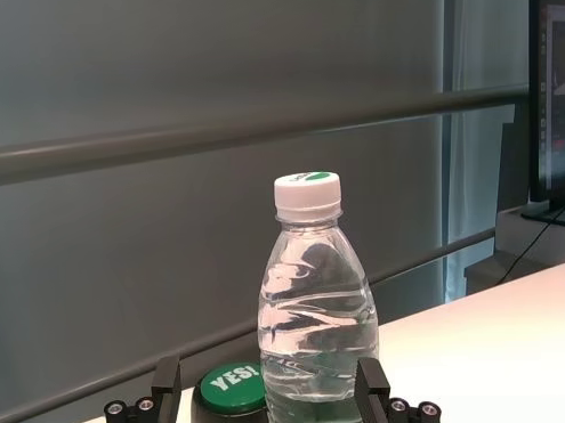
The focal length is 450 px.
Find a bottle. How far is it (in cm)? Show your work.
Location: (319, 320)
Endpoints: (258, 320), (377, 319)
Span in the image = √((377 - 258)² + (320 - 319)²) = 119 px
Real span ≈ 6.0 cm
Distance = focal length × real span / span in the image = 450 × 6.0 / 119 = 22.7 cm
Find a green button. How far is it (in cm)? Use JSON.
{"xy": [232, 389], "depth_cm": 37.2}
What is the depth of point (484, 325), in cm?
49.4
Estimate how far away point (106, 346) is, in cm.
88.8
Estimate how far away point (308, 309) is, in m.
0.21
